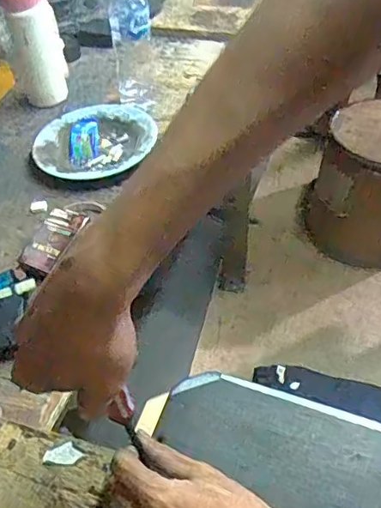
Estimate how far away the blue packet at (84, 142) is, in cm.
87.5
